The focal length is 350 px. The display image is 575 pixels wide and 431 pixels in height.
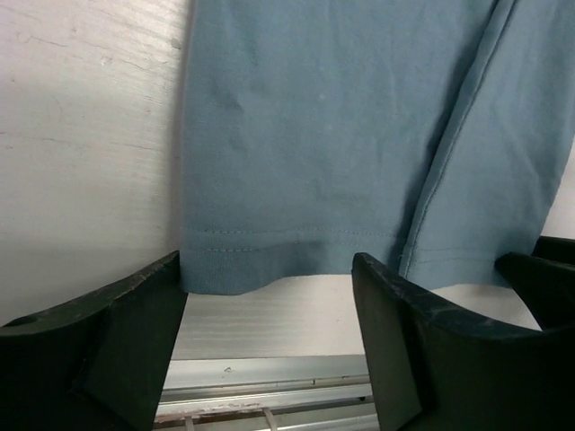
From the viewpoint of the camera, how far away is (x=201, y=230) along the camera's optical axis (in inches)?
5.50

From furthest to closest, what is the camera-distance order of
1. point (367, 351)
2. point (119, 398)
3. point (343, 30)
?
1. point (343, 30)
2. point (367, 351)
3. point (119, 398)

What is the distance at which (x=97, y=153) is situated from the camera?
12.6 centimetres

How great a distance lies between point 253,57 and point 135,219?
0.08m

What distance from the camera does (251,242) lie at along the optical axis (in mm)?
149

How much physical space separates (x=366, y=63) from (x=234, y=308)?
126 mm

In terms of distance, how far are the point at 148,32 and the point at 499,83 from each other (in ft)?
0.56

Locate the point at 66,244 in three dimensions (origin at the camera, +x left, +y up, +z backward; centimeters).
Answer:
(8.0, -1.0, -13.1)

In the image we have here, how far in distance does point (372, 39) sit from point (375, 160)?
52mm

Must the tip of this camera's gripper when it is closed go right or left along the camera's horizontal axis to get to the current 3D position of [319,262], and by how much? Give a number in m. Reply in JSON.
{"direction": "right", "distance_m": 0.024}

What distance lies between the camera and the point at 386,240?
0.18 m

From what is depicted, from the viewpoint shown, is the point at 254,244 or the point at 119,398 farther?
the point at 254,244

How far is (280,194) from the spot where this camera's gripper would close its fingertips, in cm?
2.8

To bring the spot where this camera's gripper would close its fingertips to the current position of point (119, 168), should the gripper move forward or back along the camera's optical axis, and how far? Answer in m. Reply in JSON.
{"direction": "back", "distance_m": 0.019}

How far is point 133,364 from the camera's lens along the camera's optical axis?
99 mm

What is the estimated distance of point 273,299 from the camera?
0.572 feet

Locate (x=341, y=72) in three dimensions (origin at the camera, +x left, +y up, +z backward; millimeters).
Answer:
(-26, 62, -149)

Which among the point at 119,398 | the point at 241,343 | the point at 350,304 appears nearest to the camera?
the point at 119,398

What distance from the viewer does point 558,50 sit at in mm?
193

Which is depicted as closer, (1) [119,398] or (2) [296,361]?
(1) [119,398]

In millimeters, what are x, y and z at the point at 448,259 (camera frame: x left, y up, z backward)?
(-95, -23, -198)

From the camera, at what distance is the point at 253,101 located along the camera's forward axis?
13.5cm

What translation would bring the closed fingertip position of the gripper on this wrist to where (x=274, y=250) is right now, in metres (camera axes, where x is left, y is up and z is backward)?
(-0.003, 0.002, -0.008)

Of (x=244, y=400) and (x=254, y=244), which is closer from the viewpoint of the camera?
(x=254, y=244)

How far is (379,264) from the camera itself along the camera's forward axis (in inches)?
4.93

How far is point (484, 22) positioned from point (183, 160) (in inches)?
6.25

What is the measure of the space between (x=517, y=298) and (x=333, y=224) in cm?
18.4
